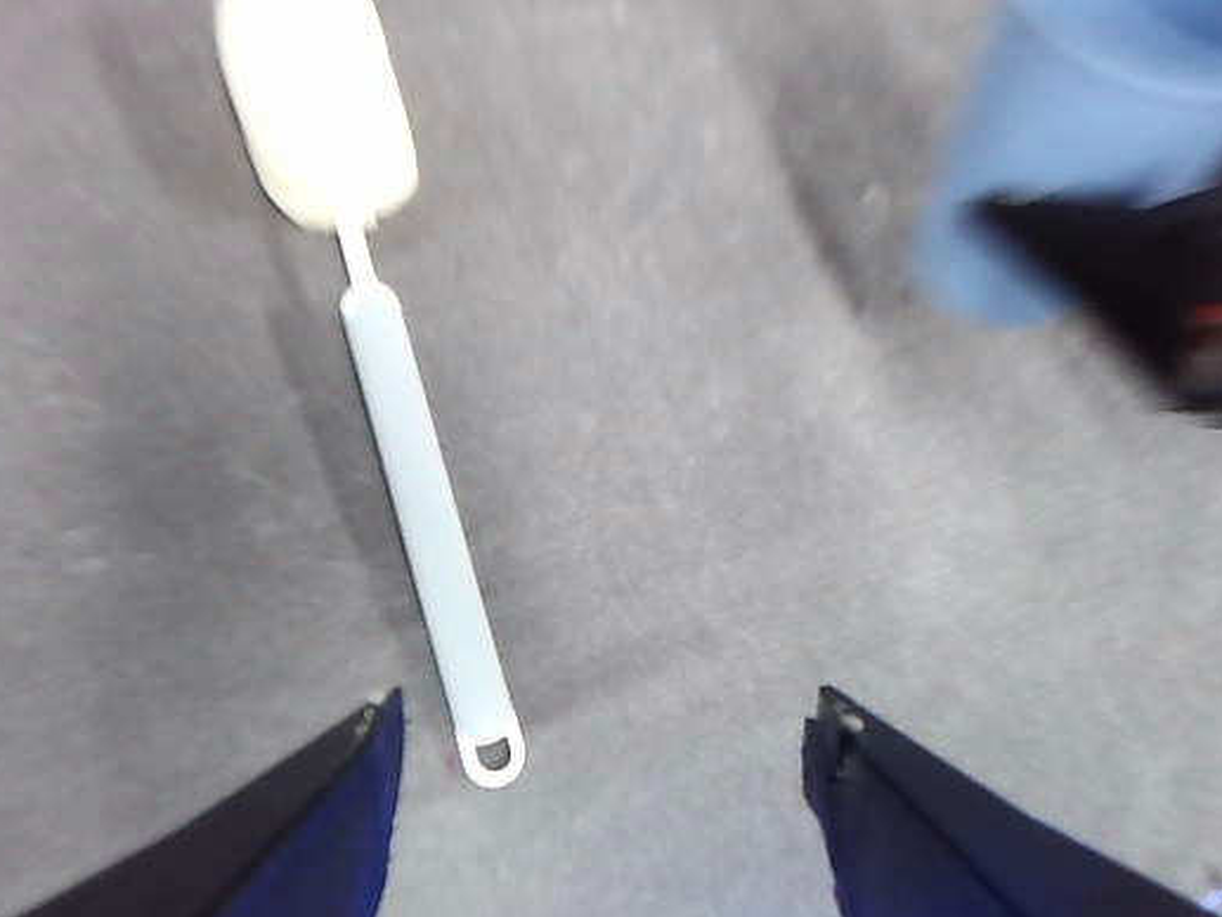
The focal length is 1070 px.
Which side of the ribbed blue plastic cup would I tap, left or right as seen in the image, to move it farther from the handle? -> left
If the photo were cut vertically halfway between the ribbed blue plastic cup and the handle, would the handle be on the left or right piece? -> left
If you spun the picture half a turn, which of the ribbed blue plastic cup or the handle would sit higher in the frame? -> the handle
